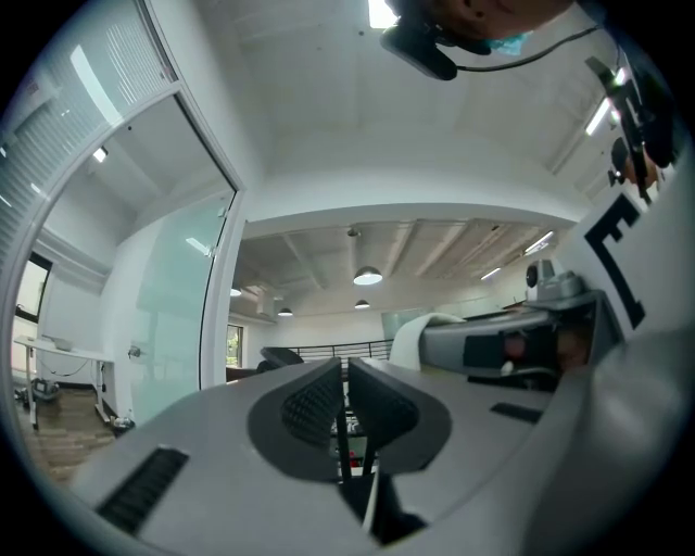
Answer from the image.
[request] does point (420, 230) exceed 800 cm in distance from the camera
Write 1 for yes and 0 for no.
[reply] 0
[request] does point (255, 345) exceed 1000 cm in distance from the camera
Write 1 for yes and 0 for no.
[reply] 0
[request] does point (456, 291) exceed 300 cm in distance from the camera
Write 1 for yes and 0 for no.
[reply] 1
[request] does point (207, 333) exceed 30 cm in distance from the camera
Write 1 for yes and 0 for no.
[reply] 1
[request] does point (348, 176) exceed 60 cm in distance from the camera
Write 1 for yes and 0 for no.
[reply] 1
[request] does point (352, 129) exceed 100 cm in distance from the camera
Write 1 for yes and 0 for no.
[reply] 1
